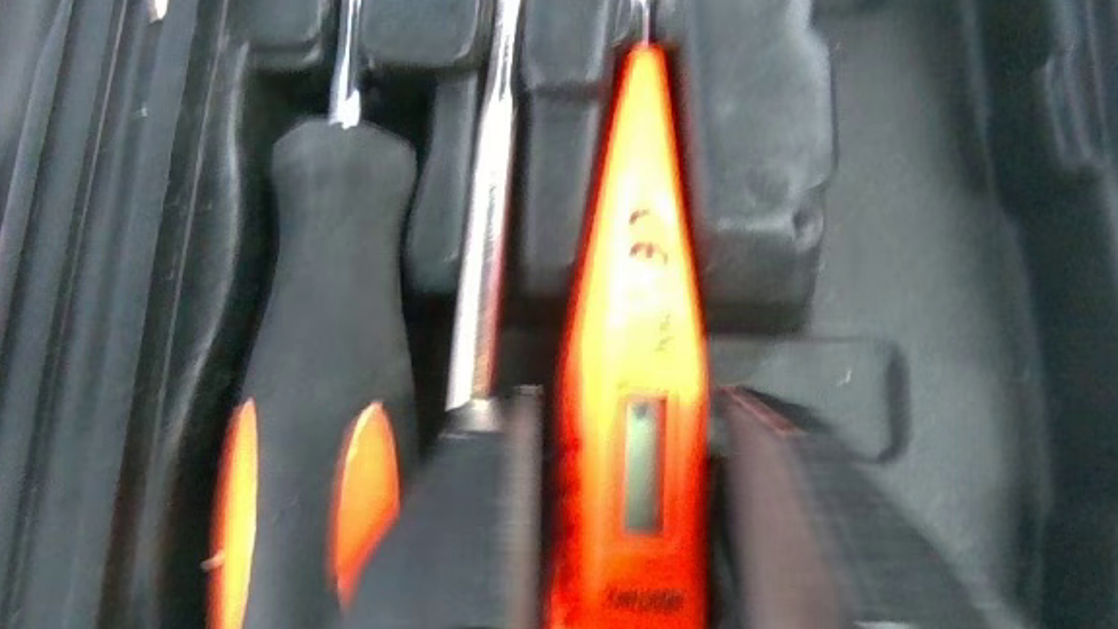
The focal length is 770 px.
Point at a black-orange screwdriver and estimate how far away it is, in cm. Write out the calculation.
Location: (323, 428)
Edges: (257, 335), (408, 360)
Size in pixels = sqrt((408 - 257)**2 + (360 - 335)**2) = 153 px
Actual size ~ 2.1 cm
Distance = focal length * actual size / size in pixels = 770 * 2.1 / 153 = 10.6 cm
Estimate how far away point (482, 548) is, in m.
0.111
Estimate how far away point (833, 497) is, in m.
0.118
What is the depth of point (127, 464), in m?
0.098
